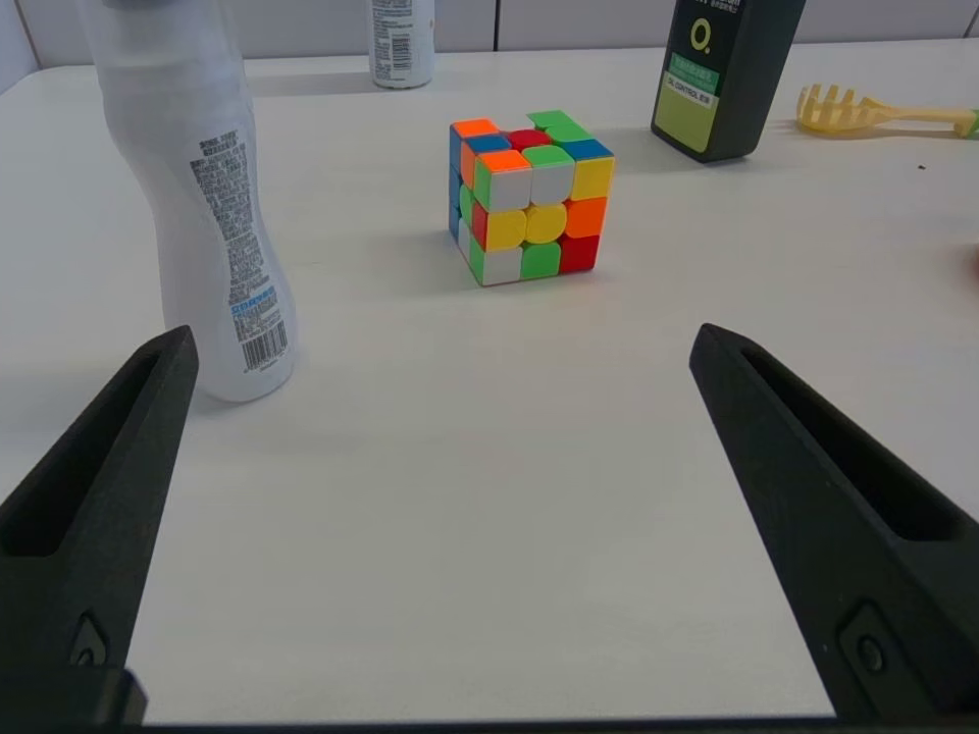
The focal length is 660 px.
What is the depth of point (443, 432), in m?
0.236
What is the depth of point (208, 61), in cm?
17.7
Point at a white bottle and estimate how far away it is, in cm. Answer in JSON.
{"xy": [405, 42], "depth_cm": 48.3}
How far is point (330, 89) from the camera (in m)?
0.518
